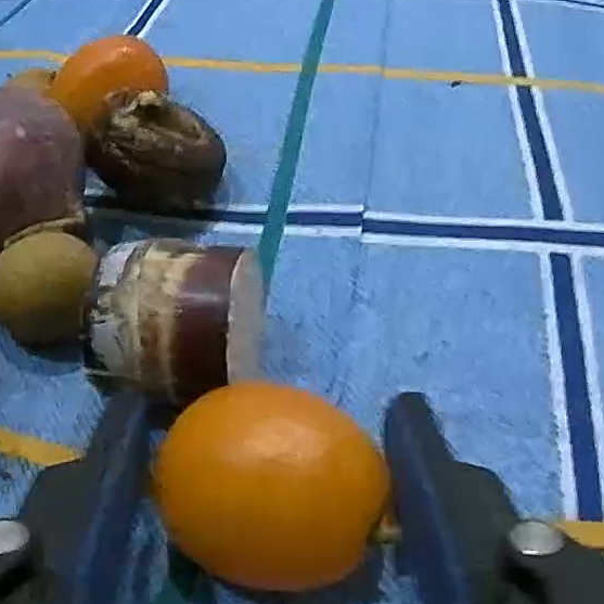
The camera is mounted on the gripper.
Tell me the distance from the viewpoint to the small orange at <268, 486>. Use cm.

9.4 cm

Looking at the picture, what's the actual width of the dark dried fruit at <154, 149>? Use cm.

3.7 cm

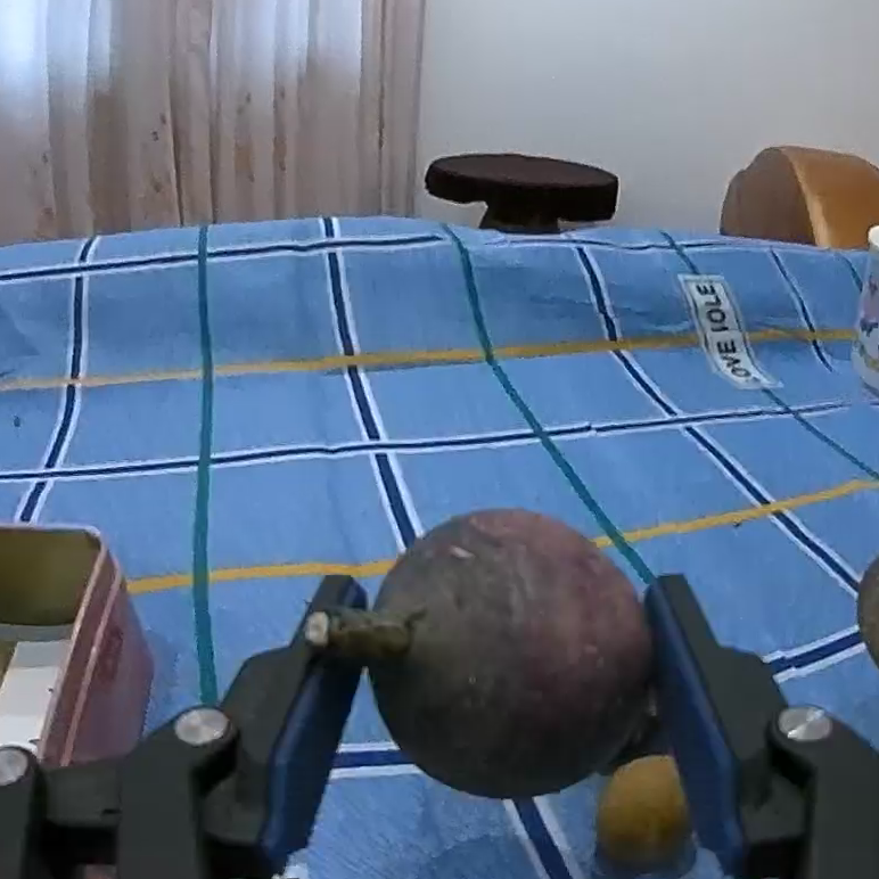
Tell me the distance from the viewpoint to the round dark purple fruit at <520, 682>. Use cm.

9.4 cm

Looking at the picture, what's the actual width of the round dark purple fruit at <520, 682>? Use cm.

4.4 cm

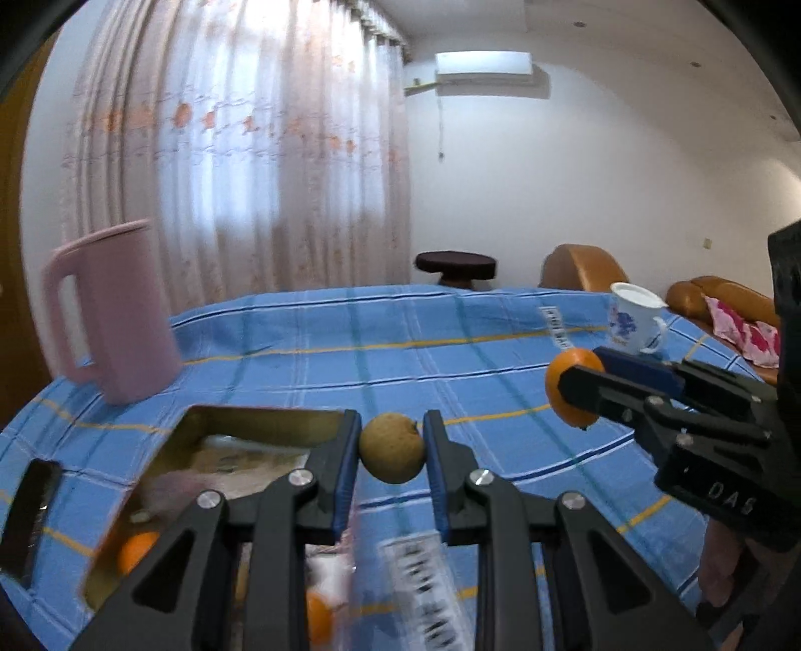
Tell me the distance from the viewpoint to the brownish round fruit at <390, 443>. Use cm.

10.3 cm

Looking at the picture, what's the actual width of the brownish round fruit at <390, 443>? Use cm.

2.3 cm

